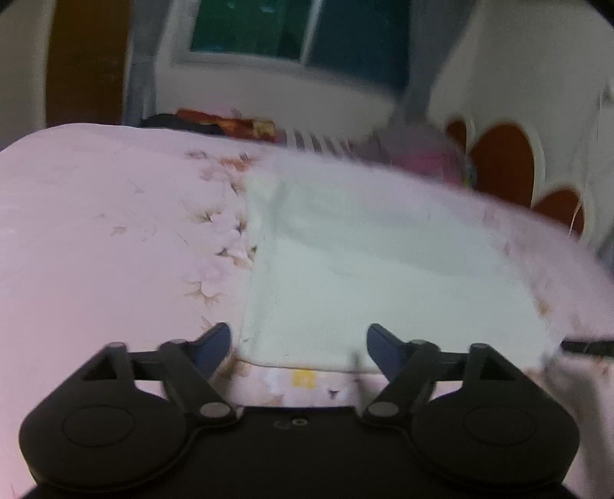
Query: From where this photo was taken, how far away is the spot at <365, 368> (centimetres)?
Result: The camera is 18.3 cm from the spot at <365, 368>.
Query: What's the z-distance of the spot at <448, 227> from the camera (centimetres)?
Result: It's 43.2 cm away.
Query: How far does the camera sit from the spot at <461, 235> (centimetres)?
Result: 42.4 cm from the camera.
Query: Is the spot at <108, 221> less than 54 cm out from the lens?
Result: Yes.
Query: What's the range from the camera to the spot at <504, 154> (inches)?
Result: I'd estimate 49.0 in.
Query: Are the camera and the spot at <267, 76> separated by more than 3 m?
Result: No.
